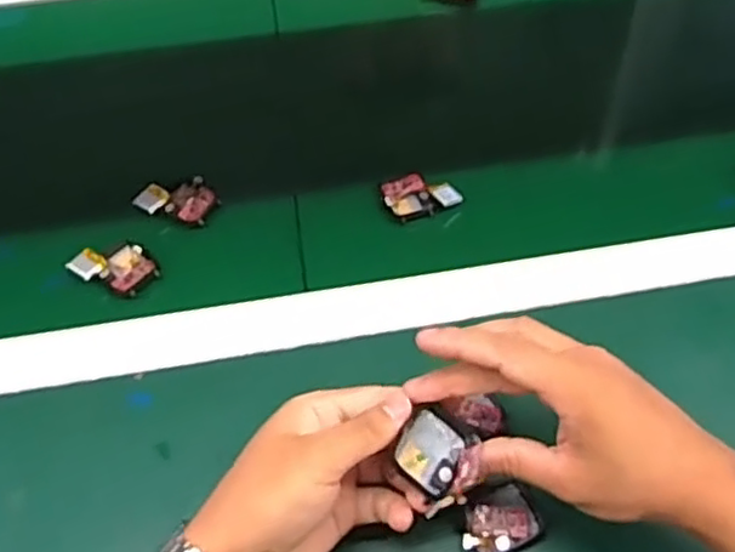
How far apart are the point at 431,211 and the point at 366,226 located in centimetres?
5.0

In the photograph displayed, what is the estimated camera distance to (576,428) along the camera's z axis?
0.356 metres

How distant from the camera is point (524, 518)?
425mm

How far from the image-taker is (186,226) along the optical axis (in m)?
0.573

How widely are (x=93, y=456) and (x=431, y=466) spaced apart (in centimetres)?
22.1

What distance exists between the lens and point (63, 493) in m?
0.474

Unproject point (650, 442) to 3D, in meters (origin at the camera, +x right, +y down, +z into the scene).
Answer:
(0.132, 0.077, 0.349)

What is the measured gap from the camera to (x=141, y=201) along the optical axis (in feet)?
1.894

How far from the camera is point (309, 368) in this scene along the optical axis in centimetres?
50.4

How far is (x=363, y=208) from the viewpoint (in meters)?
0.578

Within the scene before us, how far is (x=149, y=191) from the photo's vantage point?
0.585 meters

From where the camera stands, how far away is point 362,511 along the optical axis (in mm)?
408

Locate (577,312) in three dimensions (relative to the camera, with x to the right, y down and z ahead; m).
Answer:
(0.148, 0.025, 0.522)

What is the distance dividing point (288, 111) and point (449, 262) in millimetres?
970

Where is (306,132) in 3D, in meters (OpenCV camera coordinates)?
(-0.116, -0.283, 1.483)

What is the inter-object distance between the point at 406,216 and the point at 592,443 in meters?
0.261
